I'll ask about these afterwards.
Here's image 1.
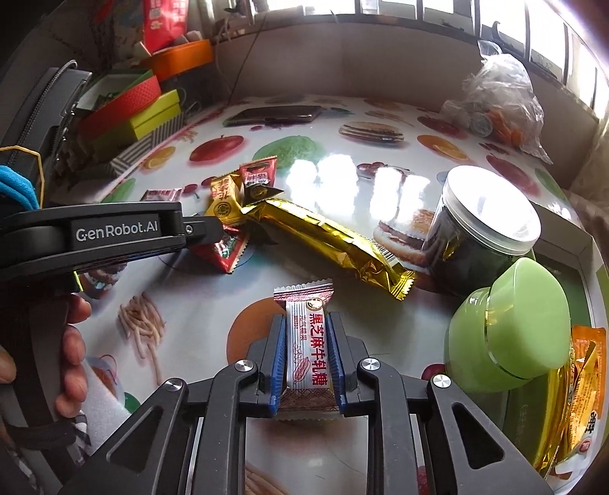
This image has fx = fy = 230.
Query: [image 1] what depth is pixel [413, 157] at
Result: Maybe 24 centimeters.
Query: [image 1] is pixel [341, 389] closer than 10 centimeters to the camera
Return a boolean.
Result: True
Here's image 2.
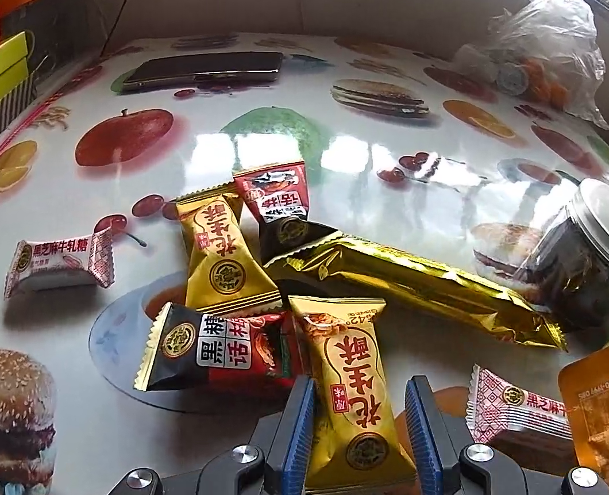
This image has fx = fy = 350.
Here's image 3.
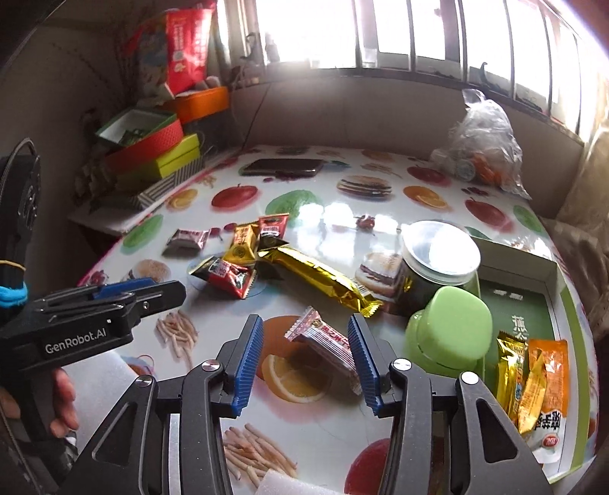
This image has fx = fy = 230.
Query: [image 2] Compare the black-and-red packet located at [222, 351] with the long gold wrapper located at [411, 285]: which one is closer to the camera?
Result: The black-and-red packet, it seems.
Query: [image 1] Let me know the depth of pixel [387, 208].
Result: Roughly 19 centimeters from the viewpoint.
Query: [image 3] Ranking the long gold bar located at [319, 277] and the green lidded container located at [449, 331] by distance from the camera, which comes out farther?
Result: I'd go with the long gold bar.
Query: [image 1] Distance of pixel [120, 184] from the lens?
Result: It's about 30 centimeters away.
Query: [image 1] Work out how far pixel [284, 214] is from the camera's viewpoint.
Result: It's 16 centimeters away.
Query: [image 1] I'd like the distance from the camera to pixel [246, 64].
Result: About 44 centimeters.
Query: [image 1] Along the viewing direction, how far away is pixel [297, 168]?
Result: It's roughly 23 centimeters from the lens.
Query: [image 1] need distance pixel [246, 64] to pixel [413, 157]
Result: Just about 52 centimeters.
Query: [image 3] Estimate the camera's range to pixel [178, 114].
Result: 46 centimeters, roughly.
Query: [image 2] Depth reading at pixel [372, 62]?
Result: Depth: 38 centimeters.
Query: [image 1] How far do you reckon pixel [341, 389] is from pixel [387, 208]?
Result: 15 centimeters or so.
